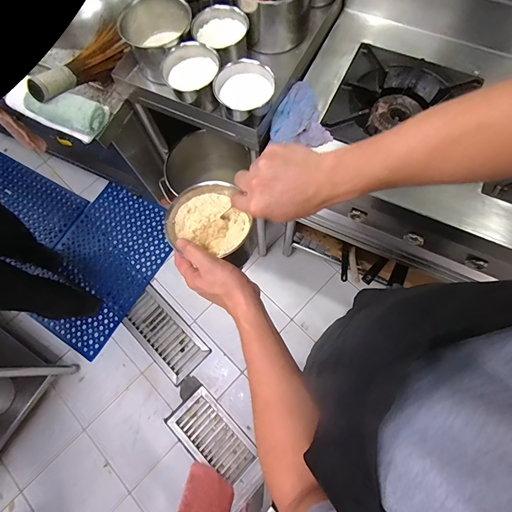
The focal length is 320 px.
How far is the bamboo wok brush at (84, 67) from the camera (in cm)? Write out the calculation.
Edges: (37, 101), (123, 39)
Actual size parallel to the image plane ~ 25.3 cm
Apparent size = sqrt((123 - 37)**2 + (101 - 39)**2) = 106 px
Depth = focal length * actual size / apparent size = 320 * 25.3 / 106 = 76.4 cm
